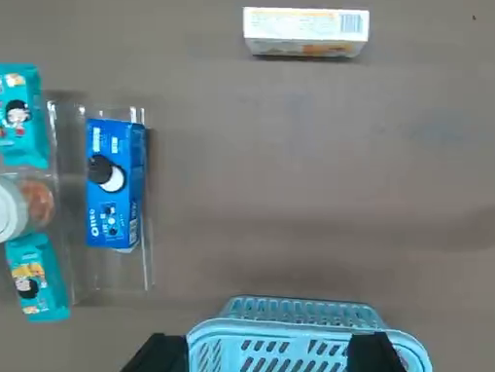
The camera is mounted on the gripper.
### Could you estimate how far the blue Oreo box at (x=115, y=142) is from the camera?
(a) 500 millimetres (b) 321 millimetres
(a) 500 millimetres

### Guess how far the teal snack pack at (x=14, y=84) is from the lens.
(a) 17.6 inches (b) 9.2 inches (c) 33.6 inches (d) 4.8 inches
(a) 17.6 inches

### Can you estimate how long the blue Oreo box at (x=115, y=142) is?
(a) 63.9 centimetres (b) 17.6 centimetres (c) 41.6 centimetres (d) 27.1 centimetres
(b) 17.6 centimetres

